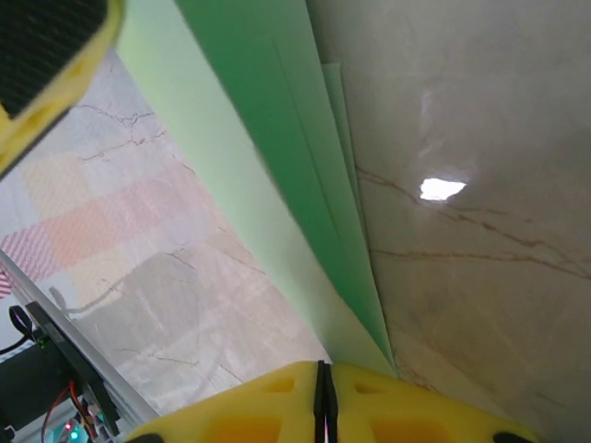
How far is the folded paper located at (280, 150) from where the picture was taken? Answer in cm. 6.2 cm
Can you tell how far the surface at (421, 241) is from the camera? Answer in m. 0.062 m
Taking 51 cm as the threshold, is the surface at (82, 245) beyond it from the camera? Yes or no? no
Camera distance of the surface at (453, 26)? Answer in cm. 4.6 cm
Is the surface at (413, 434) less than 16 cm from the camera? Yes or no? yes
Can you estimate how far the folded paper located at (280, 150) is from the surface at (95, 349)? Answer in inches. 13.0 in
